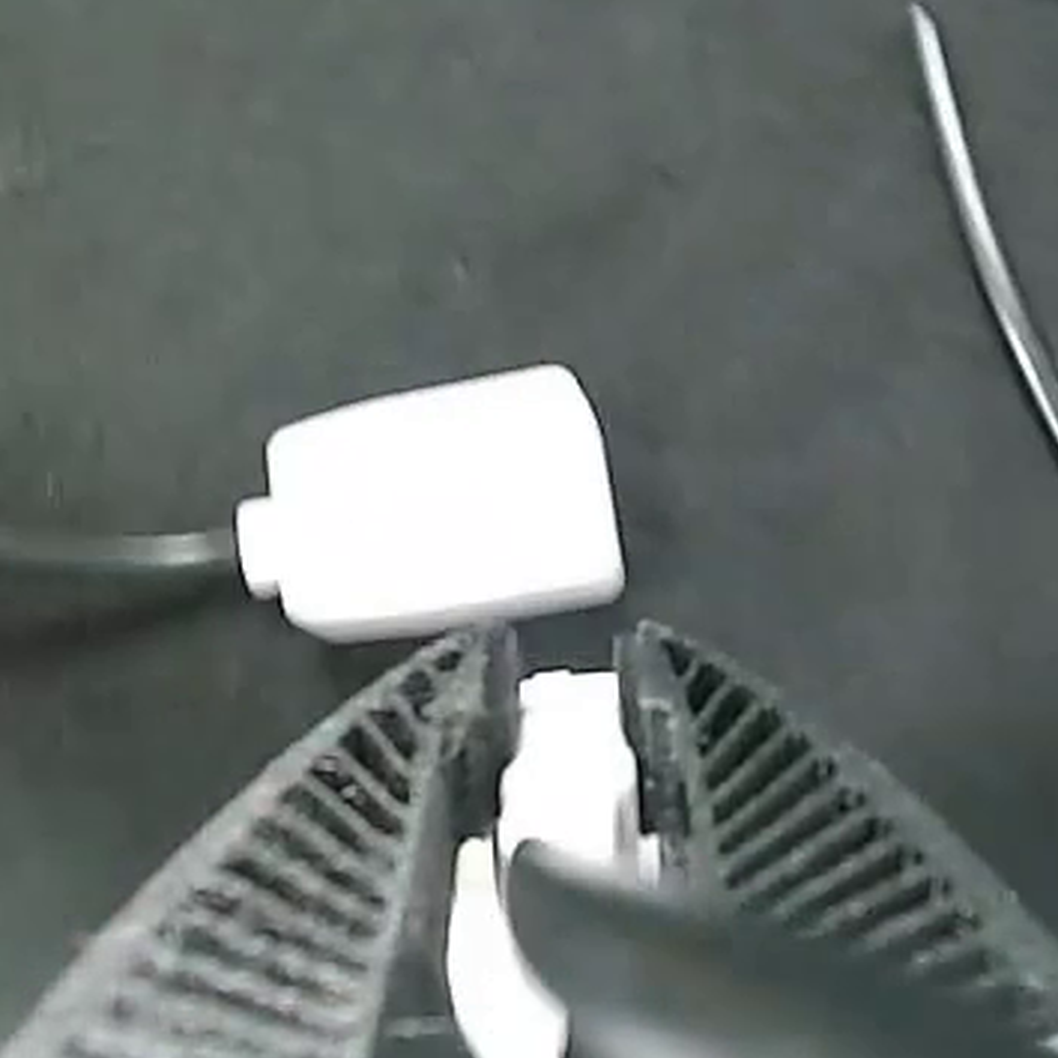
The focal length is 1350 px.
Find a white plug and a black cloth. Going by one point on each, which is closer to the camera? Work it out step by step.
White plug: pixel (449, 506), depth ≈ 19.9 cm
Black cloth: pixel (177, 121), depth ≈ 23.9 cm
Compare the depths: 19.9 < 23.9
Closer: white plug
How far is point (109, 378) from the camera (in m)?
0.227
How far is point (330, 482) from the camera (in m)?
0.202
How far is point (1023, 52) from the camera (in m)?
0.232
